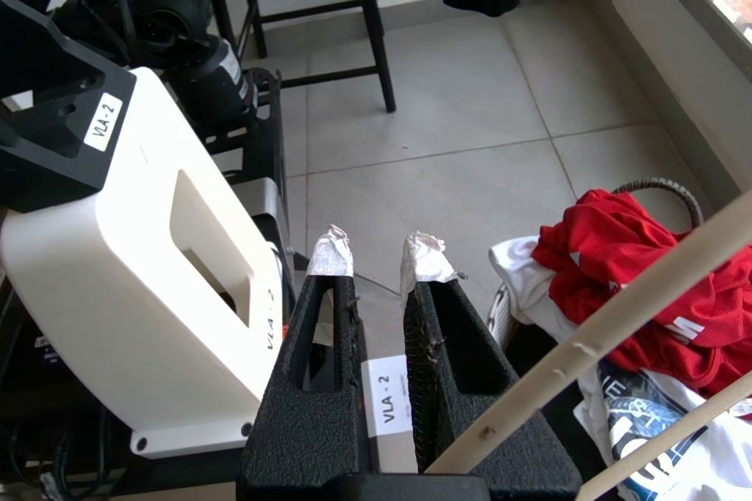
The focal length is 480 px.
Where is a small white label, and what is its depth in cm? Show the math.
Position in the image: (384, 370)
Edge pixels: (382, 358), (391, 434)
Size in pixels = √((391 − 382)² + (434 − 358)²) = 77 px
Actual size ≈ 9.9 cm
Distance from the camera = focal length × actual size / size in pixels = 480 × 9.9 / 77 = 61.7 cm
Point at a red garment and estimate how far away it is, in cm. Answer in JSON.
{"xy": [733, 320], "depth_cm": 42.2}
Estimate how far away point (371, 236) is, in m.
1.110
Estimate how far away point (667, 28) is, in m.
1.027
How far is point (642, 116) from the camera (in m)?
1.130
